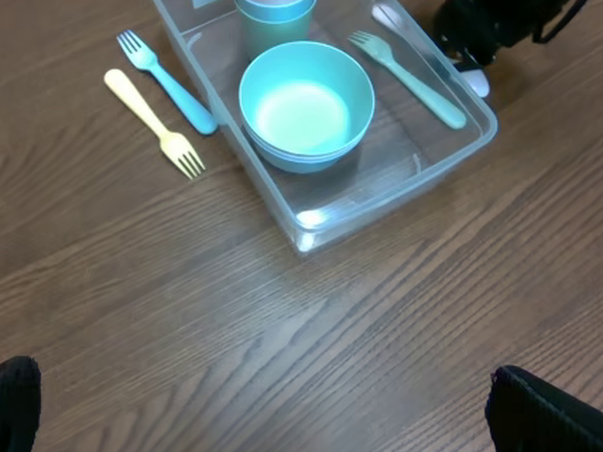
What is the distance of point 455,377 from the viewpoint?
1.288 ft

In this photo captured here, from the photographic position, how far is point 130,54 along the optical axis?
48.2 centimetres

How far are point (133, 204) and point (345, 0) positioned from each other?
0.290 metres

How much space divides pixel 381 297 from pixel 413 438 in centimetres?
11.4

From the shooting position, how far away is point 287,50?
1.382 feet

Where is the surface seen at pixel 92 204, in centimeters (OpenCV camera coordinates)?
(-20.2, -2.1, 42.7)

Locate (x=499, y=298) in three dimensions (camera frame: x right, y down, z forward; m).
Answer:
(0.173, 0.064, 0.418)

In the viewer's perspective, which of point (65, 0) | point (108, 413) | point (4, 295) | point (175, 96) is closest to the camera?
point (108, 413)

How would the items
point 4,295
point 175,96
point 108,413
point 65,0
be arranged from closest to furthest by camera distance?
point 108,413
point 4,295
point 175,96
point 65,0

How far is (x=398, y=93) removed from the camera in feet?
1.585

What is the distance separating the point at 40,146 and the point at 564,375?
1.732 ft

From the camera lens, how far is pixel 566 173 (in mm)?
465

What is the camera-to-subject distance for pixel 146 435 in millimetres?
361

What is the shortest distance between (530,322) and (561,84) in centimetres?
26.3

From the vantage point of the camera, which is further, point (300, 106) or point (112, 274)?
point (300, 106)

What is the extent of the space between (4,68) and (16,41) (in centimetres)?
3.8

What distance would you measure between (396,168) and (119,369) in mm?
313

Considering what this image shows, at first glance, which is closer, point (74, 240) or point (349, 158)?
point (74, 240)

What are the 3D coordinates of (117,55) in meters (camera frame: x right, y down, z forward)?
(-0.204, -0.189, 0.489)

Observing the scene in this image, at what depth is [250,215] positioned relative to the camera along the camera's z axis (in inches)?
17.01

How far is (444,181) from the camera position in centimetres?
45.5

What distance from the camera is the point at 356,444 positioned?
37.0cm

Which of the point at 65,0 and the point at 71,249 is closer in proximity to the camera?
the point at 71,249
